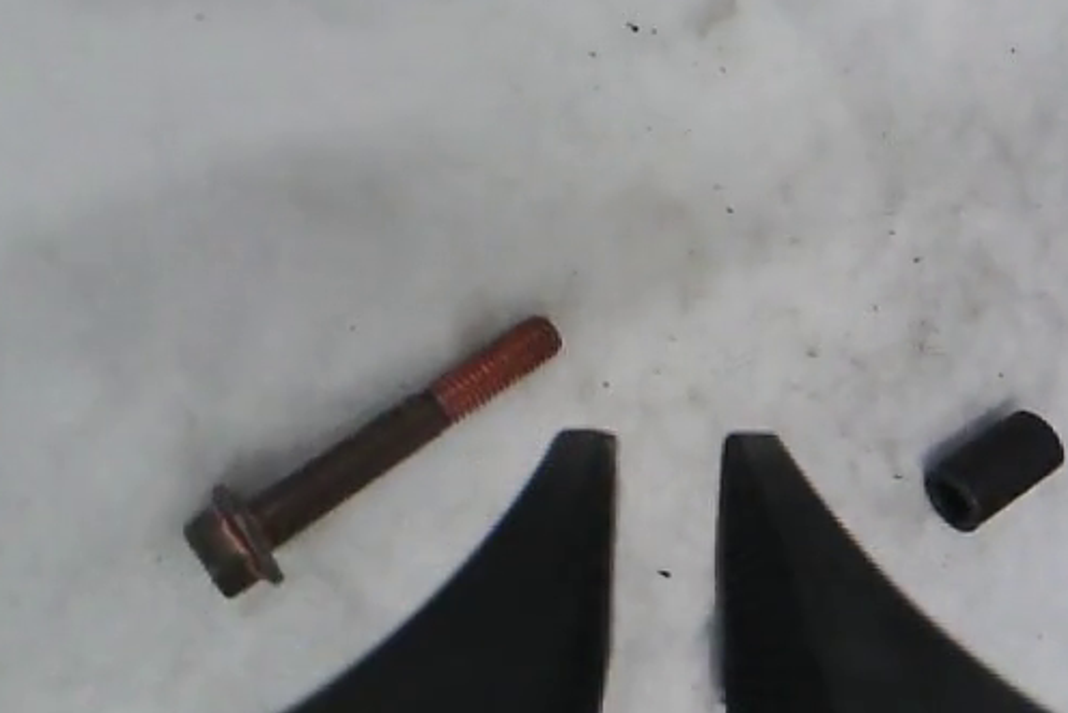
Prompt: what length is the black sleeve
Response: approximately 1.5 inches

Prompt: Please report the distance between the lens and the loose rust-coloured bolt.
Response: approximately 7.4 inches

